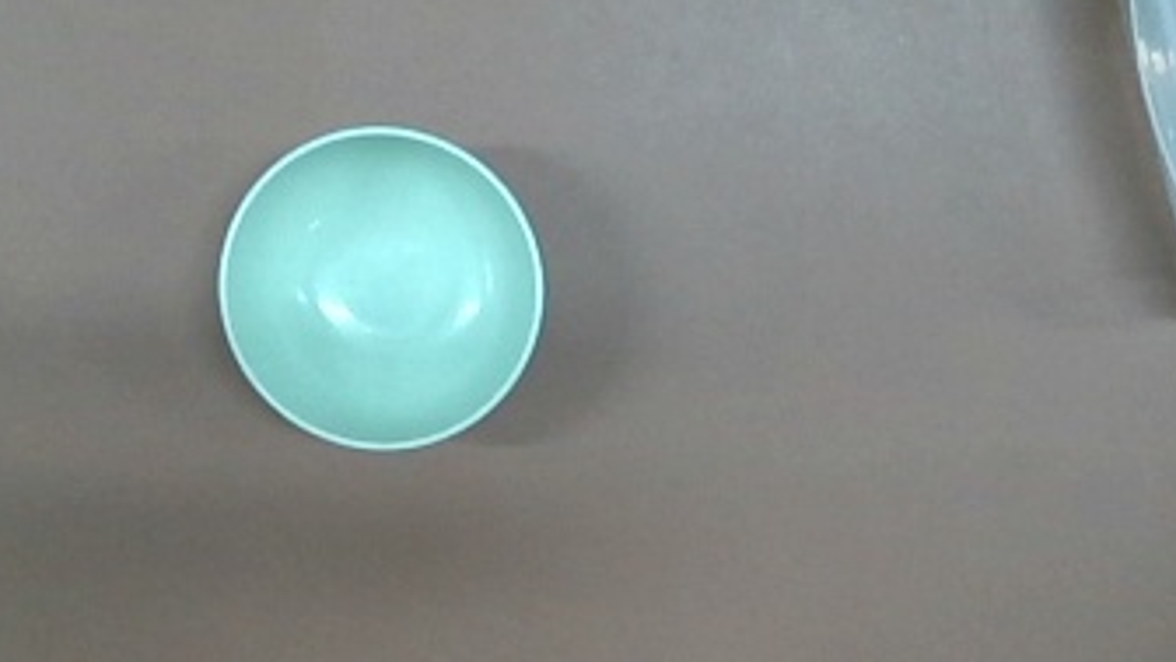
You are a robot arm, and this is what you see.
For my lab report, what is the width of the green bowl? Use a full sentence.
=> The span of the green bowl from edge to edge is 13.6 centimeters.
